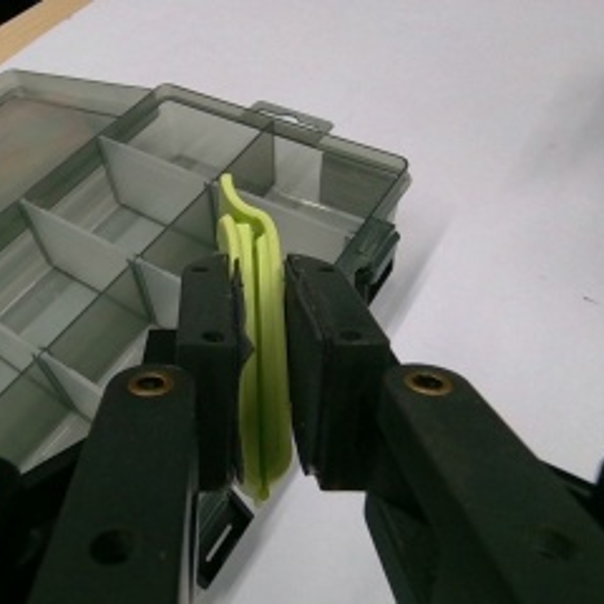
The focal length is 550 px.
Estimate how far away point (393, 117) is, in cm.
30.5
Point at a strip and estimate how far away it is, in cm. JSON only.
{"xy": [260, 366], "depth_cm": 9.3}
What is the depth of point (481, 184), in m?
0.266
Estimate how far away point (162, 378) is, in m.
0.073
